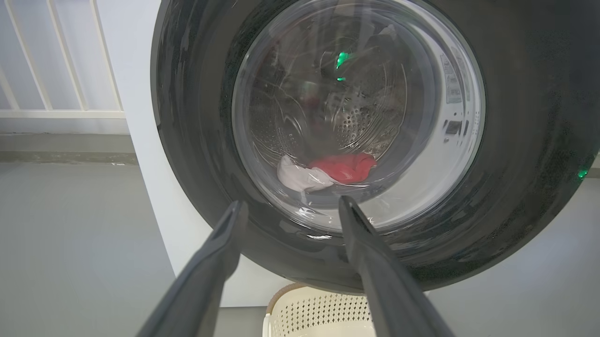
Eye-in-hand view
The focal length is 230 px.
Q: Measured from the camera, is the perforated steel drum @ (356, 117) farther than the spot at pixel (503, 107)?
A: yep
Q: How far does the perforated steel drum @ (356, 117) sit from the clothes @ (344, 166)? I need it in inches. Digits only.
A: 4
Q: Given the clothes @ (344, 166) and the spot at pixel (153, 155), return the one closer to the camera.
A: spot at pixel (153, 155)
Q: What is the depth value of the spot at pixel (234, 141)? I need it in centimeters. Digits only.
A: 33
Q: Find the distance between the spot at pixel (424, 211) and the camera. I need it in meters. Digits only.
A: 0.39
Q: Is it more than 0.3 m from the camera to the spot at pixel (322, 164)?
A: yep
